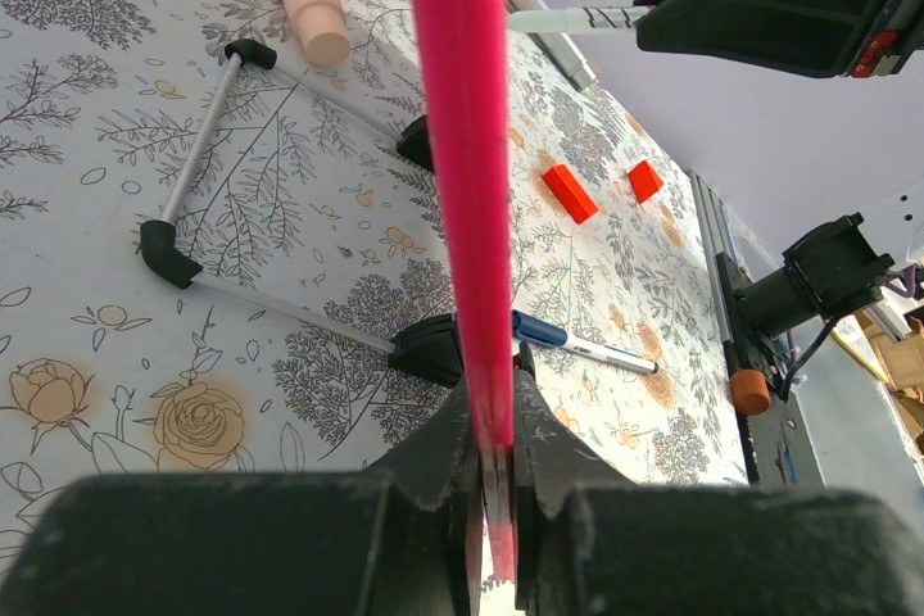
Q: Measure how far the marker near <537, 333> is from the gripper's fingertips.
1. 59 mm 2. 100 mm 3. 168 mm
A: 3. 168 mm
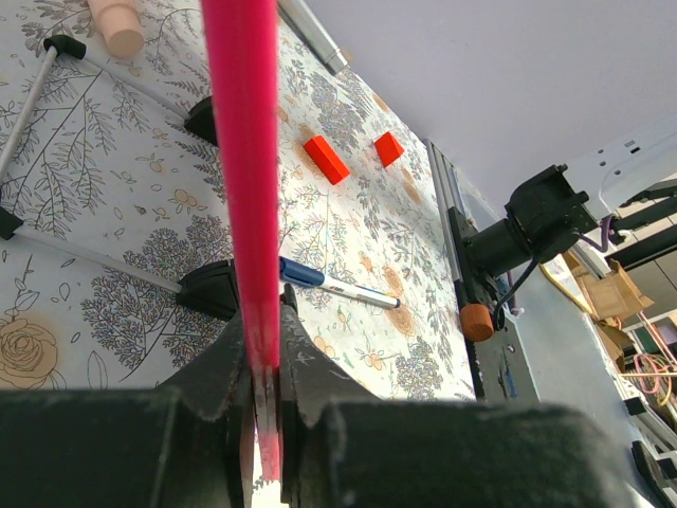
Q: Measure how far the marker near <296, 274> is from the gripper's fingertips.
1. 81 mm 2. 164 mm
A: 2. 164 mm
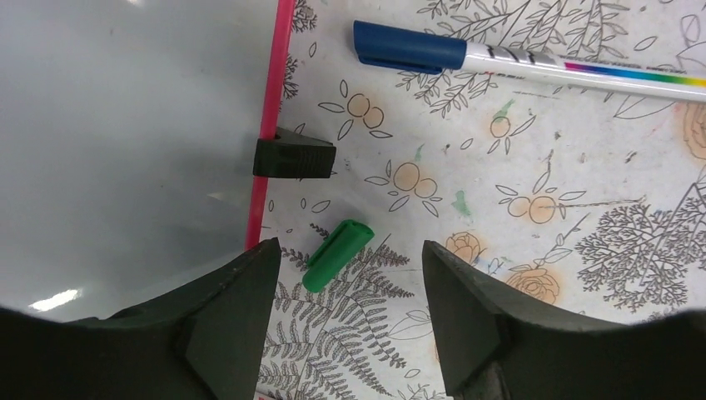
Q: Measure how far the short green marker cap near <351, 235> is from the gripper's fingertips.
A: 10 mm
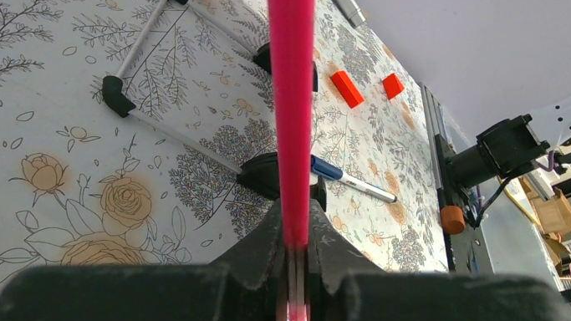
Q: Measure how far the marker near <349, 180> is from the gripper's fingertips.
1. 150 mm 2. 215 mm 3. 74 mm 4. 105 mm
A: 2. 215 mm
